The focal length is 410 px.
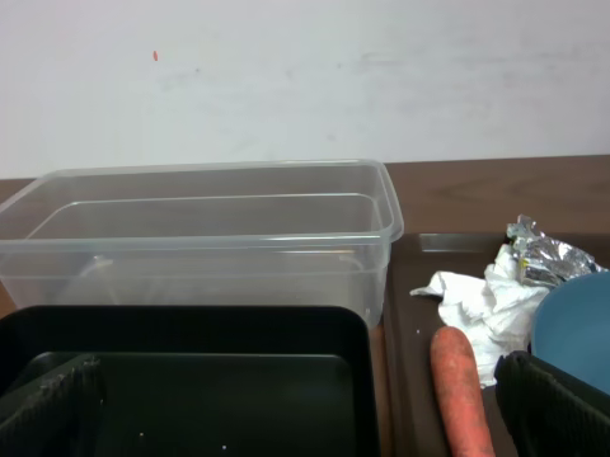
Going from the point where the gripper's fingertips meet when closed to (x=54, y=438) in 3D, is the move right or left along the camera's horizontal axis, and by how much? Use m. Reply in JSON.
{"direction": "left", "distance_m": 0.047}

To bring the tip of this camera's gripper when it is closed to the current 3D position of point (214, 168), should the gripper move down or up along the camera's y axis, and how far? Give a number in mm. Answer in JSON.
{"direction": "up", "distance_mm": 91}

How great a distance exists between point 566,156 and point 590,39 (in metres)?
0.158

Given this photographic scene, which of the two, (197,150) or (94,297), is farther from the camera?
(197,150)

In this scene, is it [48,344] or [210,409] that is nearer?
[210,409]

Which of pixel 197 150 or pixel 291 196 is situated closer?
pixel 291 196

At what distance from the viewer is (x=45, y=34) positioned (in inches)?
20.93

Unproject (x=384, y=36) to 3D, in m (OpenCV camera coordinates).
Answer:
(0.101, -0.246, 0.526)

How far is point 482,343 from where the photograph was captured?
11.68 inches

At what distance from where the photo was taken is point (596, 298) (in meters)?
0.293

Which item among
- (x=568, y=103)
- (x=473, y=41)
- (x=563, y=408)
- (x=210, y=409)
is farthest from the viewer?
(x=568, y=103)

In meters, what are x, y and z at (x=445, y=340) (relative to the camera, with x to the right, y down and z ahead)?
(0.094, 0.076, 0.277)

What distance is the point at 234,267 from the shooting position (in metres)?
0.285

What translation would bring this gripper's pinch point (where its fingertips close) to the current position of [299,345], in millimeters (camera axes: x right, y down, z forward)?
(-3, 53, 211)

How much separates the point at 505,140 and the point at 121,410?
0.578 m

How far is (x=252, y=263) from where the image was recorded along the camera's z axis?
0.283m

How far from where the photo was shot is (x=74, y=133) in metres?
0.599

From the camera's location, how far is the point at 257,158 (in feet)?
2.012

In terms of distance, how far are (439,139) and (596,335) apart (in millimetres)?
366

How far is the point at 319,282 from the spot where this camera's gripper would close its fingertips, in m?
0.197

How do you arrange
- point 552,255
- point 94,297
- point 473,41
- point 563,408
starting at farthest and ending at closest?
point 473,41 → point 552,255 → point 94,297 → point 563,408

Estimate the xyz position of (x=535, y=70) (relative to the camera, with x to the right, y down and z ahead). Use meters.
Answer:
(0.306, -0.210, 0.544)

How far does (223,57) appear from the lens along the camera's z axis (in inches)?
21.37

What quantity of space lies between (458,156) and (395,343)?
1.280 feet

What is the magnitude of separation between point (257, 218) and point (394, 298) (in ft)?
0.497

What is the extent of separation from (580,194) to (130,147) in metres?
0.611

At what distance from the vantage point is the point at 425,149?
0.602m
